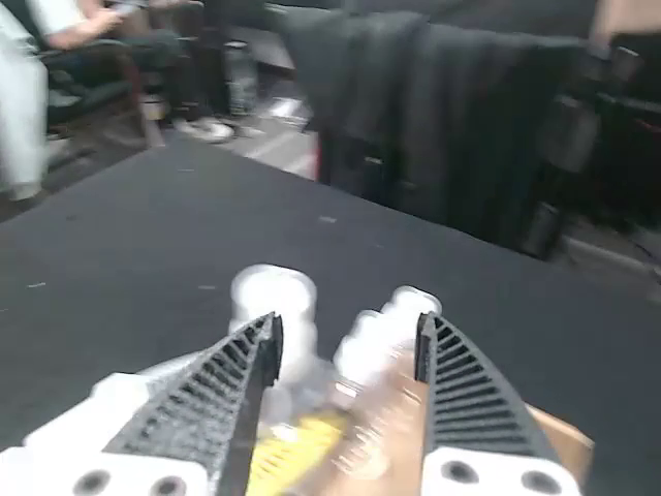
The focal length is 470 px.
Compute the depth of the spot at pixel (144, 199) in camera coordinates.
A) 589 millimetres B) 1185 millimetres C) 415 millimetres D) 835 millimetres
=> A
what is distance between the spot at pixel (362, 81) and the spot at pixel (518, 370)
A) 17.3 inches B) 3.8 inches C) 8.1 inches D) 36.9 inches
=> A
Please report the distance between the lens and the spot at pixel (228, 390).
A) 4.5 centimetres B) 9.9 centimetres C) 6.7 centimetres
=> B
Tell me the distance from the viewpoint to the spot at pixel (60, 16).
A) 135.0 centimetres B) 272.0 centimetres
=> A
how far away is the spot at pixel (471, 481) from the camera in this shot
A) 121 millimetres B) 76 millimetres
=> B
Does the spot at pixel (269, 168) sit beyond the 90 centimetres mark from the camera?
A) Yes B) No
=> B
